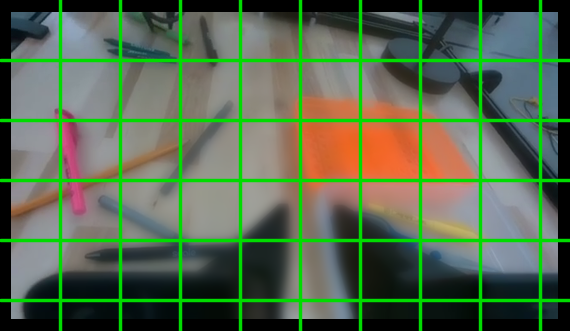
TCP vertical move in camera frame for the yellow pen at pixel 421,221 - down
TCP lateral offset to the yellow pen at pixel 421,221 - right: 136 mm
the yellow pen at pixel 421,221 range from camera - 299 mm
